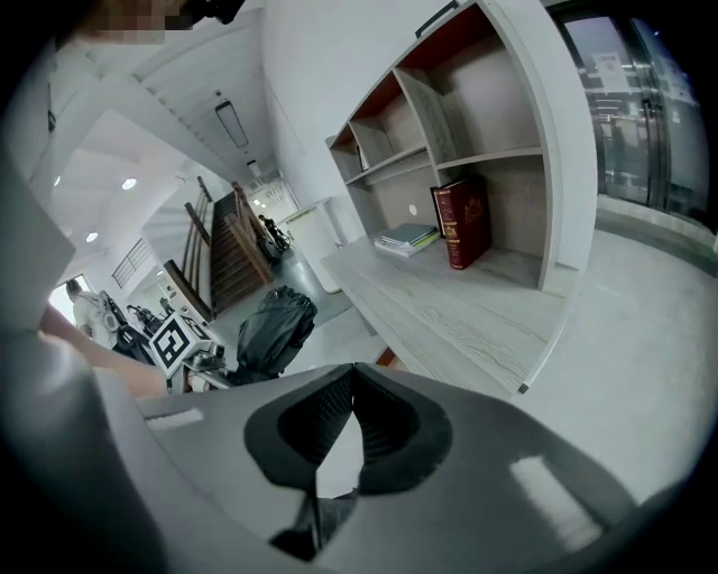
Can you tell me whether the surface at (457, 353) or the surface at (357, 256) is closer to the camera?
the surface at (457, 353)
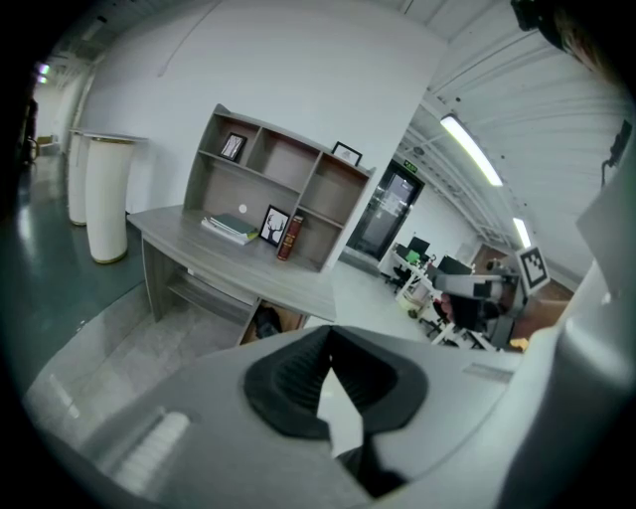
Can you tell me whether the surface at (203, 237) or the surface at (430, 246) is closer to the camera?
the surface at (203, 237)
